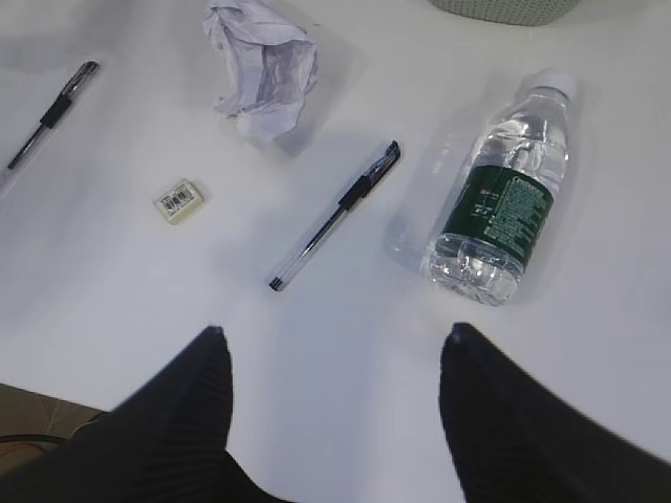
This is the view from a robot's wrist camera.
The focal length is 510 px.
(1) To make space for a caption beside the bottle near [503, 200], away from the pen near [336, 215], should the image be padded on the right or left edge?
Solution: right
(2) If a scanner swept across the photo starting from its left edge, which would it reach first, the pen near [336, 215] or the bottle near [503, 200]?
Solution: the pen
